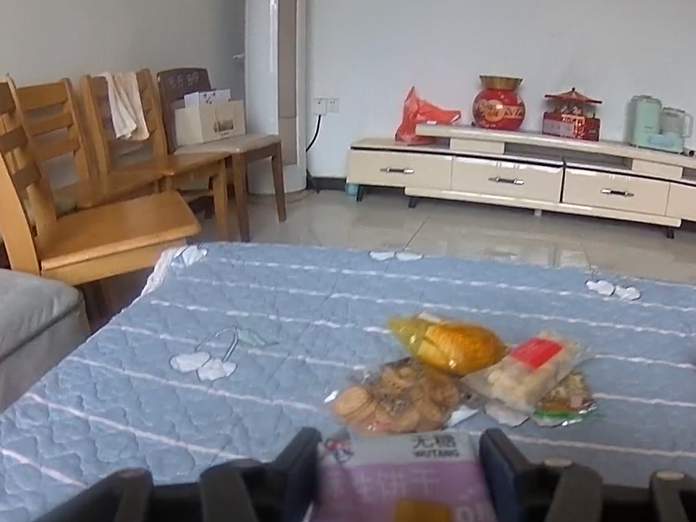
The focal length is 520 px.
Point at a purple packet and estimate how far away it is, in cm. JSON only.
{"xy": [403, 516], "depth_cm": 10.9}
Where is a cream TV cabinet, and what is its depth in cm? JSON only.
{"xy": [553, 179], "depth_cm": 244.1}
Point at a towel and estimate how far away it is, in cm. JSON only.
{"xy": [127, 105], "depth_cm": 171.7}
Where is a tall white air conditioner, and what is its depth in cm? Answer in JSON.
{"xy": [277, 55], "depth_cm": 239.0}
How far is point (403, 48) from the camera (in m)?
2.523
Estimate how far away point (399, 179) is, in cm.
263.5
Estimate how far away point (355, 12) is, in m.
2.478
